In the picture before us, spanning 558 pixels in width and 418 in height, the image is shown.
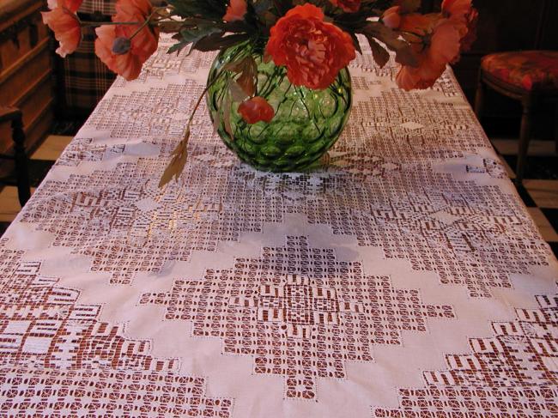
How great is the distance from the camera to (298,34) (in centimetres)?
100

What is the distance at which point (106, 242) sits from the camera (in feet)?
3.88

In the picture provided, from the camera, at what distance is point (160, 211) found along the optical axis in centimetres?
128

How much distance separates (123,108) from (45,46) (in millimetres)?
1863

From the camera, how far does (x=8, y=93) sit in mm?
2898

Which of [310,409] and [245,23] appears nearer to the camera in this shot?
[310,409]

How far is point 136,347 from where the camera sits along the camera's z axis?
95 cm

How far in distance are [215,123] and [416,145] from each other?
529mm

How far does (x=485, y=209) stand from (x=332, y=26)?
49 centimetres

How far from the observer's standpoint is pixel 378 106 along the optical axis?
68.2 inches

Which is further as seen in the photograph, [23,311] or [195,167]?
[195,167]

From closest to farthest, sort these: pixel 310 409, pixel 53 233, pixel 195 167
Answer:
pixel 310 409
pixel 53 233
pixel 195 167

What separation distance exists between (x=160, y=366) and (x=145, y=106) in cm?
89

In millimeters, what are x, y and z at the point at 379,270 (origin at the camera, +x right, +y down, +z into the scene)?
(156, 96, 1128)

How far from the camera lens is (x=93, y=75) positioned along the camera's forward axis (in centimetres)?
342

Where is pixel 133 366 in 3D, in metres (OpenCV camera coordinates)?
(-0.18, 0.20, 0.92)

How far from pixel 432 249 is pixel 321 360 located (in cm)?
34

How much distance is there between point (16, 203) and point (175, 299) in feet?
6.39

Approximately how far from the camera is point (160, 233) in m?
1.21

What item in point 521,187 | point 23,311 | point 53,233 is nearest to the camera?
point 23,311

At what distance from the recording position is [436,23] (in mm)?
1165

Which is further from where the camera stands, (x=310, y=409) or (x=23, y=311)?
(x=23, y=311)

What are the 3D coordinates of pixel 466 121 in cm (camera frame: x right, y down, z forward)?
(43, -20, 165)
